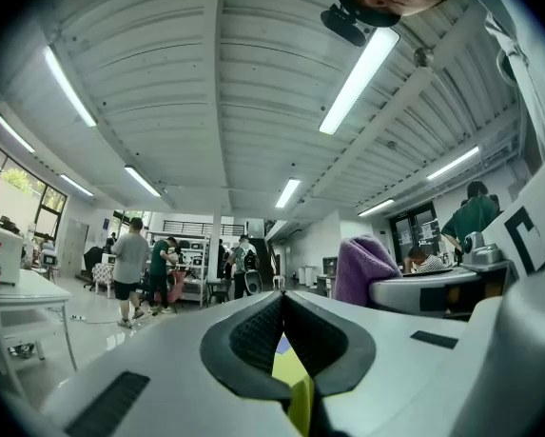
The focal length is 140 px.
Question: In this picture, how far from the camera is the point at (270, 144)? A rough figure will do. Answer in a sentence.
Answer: It's about 2.4 metres away.

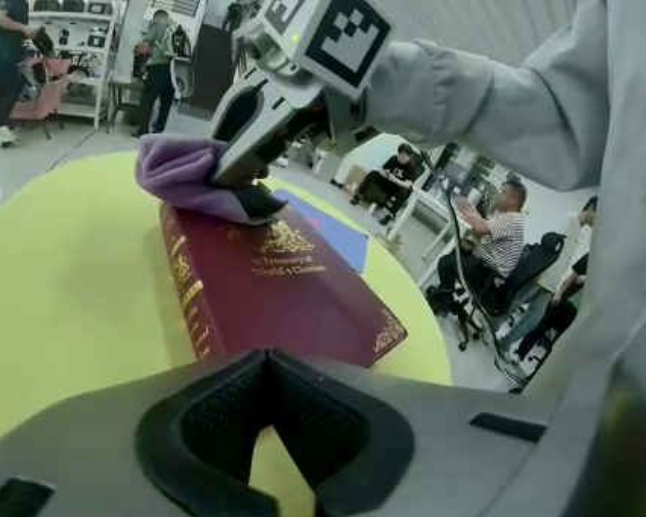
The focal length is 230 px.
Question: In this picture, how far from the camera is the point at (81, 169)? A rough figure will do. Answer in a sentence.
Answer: It's about 0.2 metres away.

